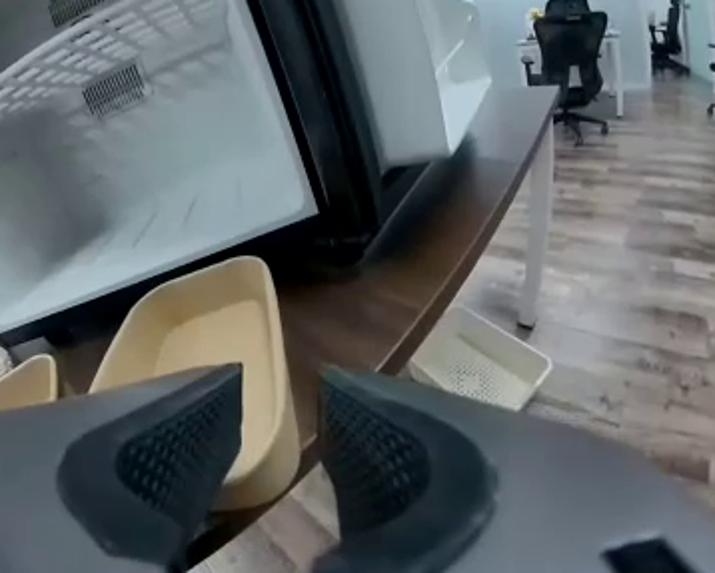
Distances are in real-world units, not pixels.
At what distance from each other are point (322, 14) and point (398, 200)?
15.8 centimetres

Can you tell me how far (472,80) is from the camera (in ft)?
1.236

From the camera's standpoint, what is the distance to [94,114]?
0.872ft

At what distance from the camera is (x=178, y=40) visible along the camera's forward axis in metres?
0.258

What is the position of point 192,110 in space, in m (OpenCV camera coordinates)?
(-0.217, -0.234, 0.317)

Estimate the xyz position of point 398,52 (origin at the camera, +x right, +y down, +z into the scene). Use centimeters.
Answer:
(3.3, -14.3, 15.7)

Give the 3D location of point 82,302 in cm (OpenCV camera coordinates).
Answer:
(-25.3, 2.8, 21.3)

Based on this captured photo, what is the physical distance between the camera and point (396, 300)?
218 millimetres

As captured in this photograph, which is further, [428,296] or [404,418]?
[428,296]

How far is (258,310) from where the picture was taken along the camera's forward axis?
0.721 feet

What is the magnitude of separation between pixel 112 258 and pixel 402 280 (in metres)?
0.288

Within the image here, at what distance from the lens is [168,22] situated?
19.1cm

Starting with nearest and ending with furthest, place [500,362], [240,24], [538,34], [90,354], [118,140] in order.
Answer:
[240,24] → [90,354] → [118,140] → [500,362] → [538,34]

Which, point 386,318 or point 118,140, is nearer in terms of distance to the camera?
point 386,318

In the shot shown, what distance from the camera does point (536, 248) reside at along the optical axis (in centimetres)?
86.3

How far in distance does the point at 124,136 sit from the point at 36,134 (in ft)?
0.482

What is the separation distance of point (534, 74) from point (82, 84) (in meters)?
2.750

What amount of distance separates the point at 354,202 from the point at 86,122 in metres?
0.404

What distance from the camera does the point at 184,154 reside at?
34.5 cm

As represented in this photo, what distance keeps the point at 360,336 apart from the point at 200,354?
114mm

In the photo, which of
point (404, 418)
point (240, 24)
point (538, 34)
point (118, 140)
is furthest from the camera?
point (538, 34)

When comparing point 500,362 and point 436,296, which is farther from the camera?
point 500,362

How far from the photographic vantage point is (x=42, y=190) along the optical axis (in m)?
0.270
